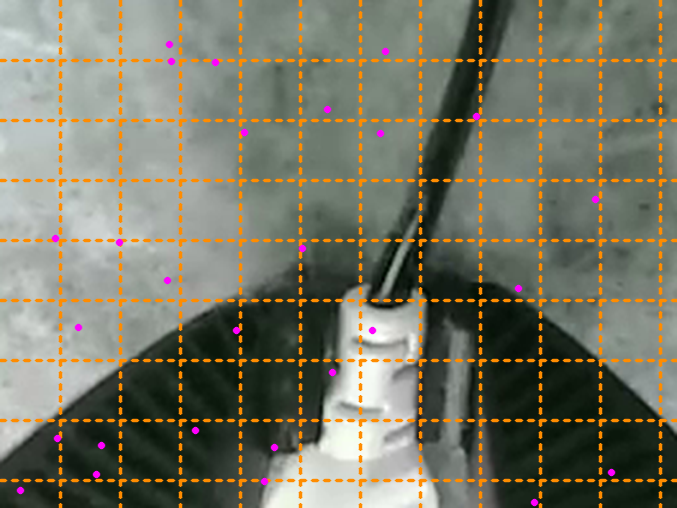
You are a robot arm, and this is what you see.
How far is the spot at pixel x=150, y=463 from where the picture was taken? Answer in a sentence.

Its depth is about 0.102 meters.

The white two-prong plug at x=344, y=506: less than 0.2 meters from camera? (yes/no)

Yes.

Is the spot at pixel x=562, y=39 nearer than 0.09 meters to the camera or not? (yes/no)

No.

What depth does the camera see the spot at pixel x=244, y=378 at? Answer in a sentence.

The spot at pixel x=244, y=378 sits about 0.114 meters away.

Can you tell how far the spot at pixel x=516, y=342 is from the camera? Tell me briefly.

Close to 0.117 meters.

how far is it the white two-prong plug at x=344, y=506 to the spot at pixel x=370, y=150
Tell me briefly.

Approximately 0.040 meters.

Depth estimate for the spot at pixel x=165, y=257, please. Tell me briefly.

0.144 meters from the camera.

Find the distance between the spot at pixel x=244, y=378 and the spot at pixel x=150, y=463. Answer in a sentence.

I get 0.015 meters.

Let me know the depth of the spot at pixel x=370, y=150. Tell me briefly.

Roughly 0.134 meters from the viewpoint.

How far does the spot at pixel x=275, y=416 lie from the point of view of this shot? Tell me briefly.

Approximately 0.121 meters.

